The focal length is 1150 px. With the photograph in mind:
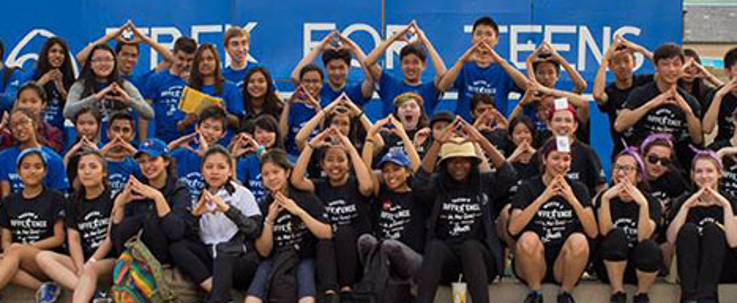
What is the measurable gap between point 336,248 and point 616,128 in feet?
7.13

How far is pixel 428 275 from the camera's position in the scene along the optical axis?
6396 mm

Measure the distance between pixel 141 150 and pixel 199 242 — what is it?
736 millimetres

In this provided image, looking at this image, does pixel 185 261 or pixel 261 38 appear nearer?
pixel 185 261

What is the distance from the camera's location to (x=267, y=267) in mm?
6637

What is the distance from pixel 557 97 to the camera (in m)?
7.75

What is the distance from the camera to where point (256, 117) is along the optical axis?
26.2 ft

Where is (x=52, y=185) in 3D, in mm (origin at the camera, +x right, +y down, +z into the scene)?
(-2038, 219, 7555)

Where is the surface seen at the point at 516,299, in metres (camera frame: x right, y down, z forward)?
(0.88, 0.88, 6.80)

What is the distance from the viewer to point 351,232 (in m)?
6.75

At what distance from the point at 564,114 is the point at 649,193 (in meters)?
0.73

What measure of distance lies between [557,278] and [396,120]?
1424 millimetres

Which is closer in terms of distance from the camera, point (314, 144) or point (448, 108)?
point (314, 144)

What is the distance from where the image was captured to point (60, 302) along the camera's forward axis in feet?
23.1

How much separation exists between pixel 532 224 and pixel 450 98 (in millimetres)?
3192

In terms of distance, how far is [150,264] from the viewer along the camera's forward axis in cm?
670

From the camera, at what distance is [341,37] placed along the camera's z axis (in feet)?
28.5

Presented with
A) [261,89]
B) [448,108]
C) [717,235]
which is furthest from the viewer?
[448,108]

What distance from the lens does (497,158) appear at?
23.1 feet

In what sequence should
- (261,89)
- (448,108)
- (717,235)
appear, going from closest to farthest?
(717,235)
(261,89)
(448,108)

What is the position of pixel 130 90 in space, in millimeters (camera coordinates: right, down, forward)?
(-1699, -434, 8311)

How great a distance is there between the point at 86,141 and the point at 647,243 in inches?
146
